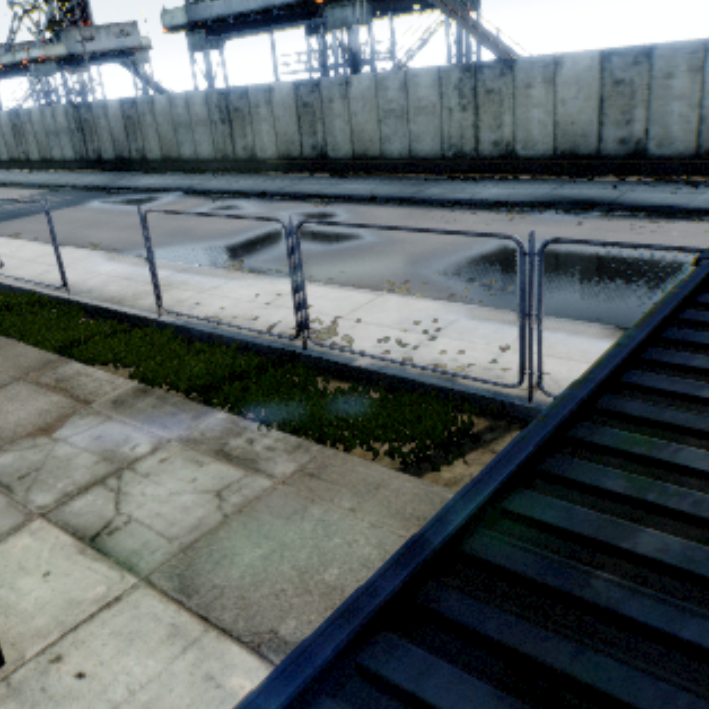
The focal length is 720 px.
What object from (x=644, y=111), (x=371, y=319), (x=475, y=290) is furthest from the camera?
(x=644, y=111)

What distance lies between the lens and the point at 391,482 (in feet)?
26.7

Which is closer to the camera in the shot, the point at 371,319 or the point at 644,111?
the point at 371,319

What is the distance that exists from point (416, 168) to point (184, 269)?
10951 mm

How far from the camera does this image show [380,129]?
25.2 m

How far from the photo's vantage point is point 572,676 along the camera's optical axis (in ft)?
6.77

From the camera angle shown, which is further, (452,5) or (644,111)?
(452,5)

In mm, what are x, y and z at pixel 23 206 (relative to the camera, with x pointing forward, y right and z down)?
(29213, -14251, -6362)

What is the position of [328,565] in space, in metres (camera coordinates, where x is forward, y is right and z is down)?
(6.91, -0.29, 1.99)

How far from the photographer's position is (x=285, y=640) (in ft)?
19.9

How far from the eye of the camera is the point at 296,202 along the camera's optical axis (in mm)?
23933

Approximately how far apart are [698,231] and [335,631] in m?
16.5

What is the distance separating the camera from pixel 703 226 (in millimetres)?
16822

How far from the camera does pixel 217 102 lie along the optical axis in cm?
2914

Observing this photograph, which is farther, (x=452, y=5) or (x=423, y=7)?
(x=423, y=7)

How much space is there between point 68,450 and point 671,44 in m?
17.9

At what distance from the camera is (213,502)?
7.96m

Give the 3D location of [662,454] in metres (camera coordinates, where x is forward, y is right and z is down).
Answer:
(3.03, 1.18, 0.39)

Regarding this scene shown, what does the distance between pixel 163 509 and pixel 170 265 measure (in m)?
10.5

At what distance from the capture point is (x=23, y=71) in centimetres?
5439

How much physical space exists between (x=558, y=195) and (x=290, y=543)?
50.6 feet

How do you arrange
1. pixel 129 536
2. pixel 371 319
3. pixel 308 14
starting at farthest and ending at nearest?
1. pixel 308 14
2. pixel 371 319
3. pixel 129 536

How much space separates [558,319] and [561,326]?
0.29 meters
